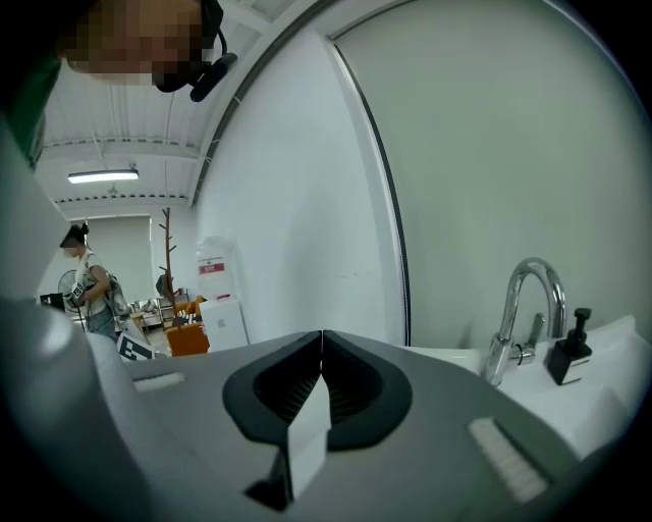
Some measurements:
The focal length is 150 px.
If you stretched a string from point (444, 225) straight to point (389, 206), how long would it be? [meters] 0.180 m
Compute the depth of point (412, 305) in camera coordinates. [meters] 0.459 m
What's the distance from my viewpoint to point (429, 294)? [meters] 0.424 m
